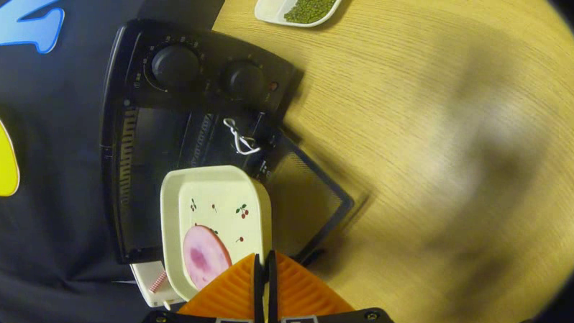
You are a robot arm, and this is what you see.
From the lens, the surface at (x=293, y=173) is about 201 millimetres away.
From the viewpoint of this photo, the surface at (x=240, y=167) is 226 millimetres away.
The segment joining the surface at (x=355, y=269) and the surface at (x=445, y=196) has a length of 113 millimetres.
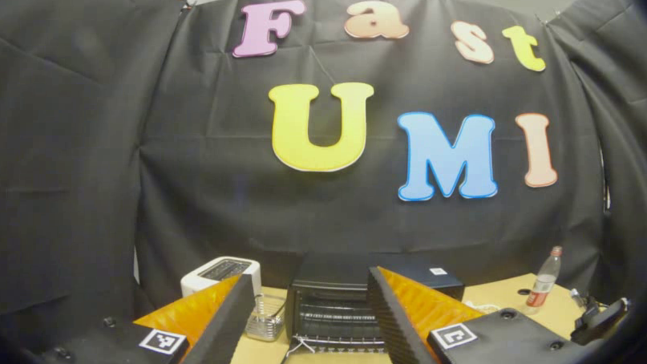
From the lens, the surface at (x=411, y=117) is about 739 millimetres away.
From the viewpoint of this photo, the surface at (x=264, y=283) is 762 millimetres away.
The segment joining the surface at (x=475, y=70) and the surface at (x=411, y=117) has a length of 371 millimetres.
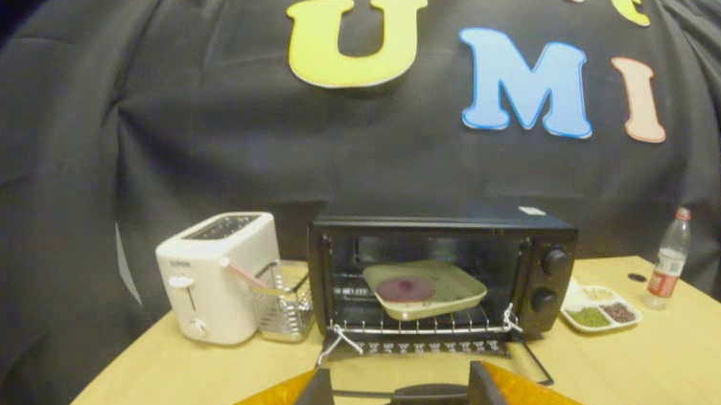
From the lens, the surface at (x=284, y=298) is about 387 millimetres away.
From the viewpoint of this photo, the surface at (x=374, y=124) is 621 millimetres away.
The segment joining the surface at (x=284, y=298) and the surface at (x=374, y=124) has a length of 424 millimetres.
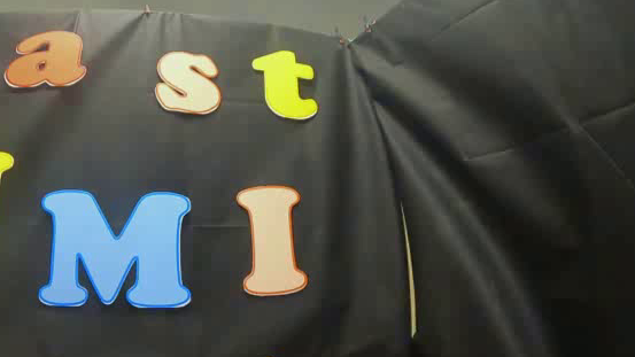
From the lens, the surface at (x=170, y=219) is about 741 millimetres away.
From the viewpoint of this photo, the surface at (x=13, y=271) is 531 millimetres away.
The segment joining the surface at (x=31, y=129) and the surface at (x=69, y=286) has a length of 429 millimetres.
